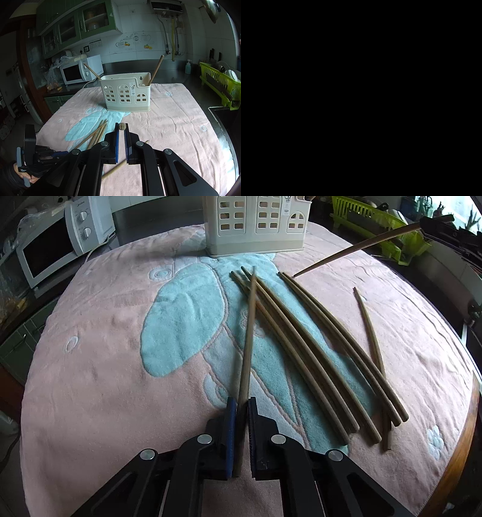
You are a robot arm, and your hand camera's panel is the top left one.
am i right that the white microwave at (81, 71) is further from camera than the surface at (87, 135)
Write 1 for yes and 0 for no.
1
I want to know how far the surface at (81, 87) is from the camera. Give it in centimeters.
Maybe 82.1 centimeters.
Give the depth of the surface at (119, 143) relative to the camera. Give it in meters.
It's roughly 0.264 meters from the lens.
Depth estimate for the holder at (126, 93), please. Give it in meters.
0.343 meters from the camera.
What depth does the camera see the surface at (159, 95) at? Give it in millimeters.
Maybe 455 millimeters.
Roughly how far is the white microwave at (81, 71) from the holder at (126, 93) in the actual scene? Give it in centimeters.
My estimate is 71.0 centimeters.
